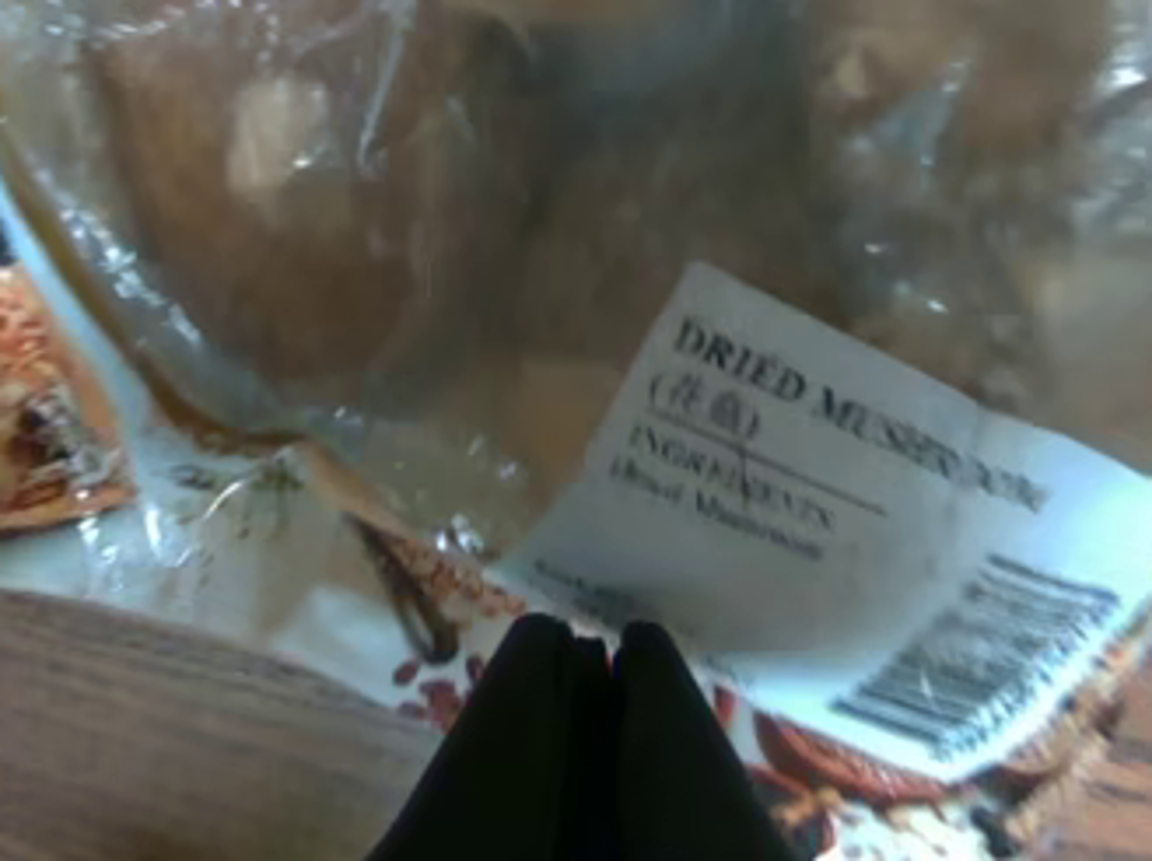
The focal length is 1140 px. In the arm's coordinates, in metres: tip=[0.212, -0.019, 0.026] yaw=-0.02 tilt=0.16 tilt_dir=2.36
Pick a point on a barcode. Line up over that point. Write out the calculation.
Barcode: pixel (961, 680)
Where the gripper would land: (618, 464)
Error right in the image ≈ 0.031 m
Error up in the image ≈ 0.001 m
Image right, in the arm's axes = (cos(yaw), sin(yaw)) = (cos(-0.02), sin(-0.02)) = (1.000, -0.020)
Image up, in the arm's axes = (-sin(yaw), cos(yaw)) = (0.020, 1.000)
Move = error right · image right + error up · image up = 0.031 · (1.000, -0.020) + 0.001 · (0.020, 1.000) = (0.031, 0.000) m
Target = tip + move = (0.212, -0.019) + (0.031, 0.000) = (0.243, -0.019) m
Length of the move = √(0.031² + 0.000²) = 0.031 m
Already lined up (within 0.02 m)? 0.031 ≥ 0.02, so no
